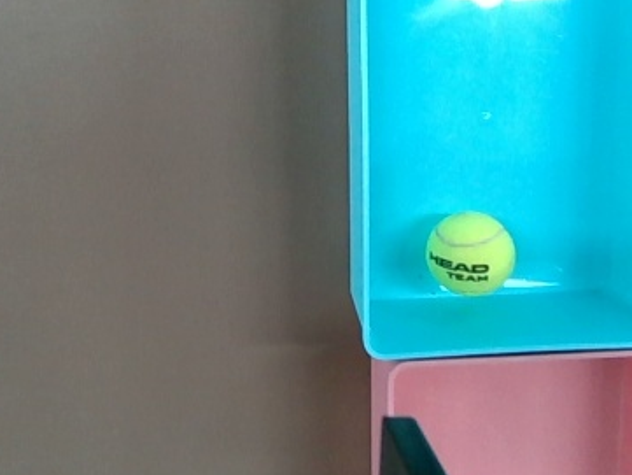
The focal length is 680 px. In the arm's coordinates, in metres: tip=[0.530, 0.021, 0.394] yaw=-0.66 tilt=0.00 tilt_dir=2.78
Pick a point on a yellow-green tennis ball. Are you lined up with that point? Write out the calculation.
Yellow-green tennis ball: pixel (470, 248)
Where the gripper would land: (214, 201)
Gap right in the picture ≈ 0.194 m
Gap up in the picture ≈ -0.030 m
Picture right, in the arm's axes = (cos(yaw), sin(yaw)) = (cos(-0.66), sin(-0.66)) = (0.790, -0.613)
Picture up, in the arm's axes = (-sin(yaw), cos(yaw)) = (0.613, 0.790)
Move = gap right × picture right + gap up × picture up = 0.194 × (0.790, -0.613) + (-0.030) × (0.613, 0.790) = (0.135, -0.143) m
Target = tip + move = (0.530, 0.021) + (0.135, -0.143) = (0.665, -0.122) m
Length of the move = √(0.135² + (-0.143)²) = 0.197 m
Lined up (within 0.02 m)? 0.197 ≥ 0.02, so no
